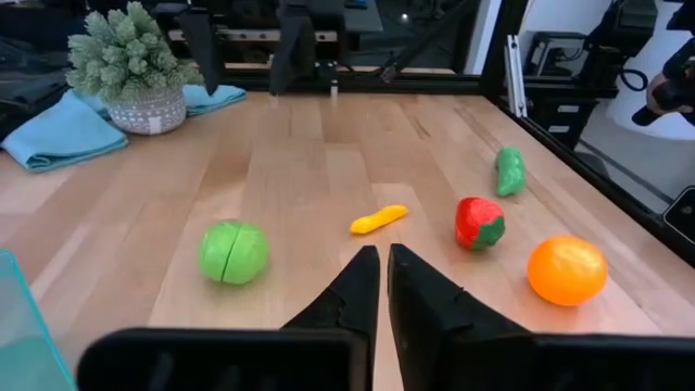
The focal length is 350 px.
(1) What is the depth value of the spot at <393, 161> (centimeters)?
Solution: 45.2 centimeters
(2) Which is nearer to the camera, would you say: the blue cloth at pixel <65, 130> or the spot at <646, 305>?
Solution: the spot at <646, 305>
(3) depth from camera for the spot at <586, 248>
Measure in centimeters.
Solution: 26.3 centimeters
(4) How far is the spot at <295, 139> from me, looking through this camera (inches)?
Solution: 19.2 inches
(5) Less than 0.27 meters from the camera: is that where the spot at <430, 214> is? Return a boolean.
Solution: false
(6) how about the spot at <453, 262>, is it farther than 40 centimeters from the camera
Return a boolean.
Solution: false
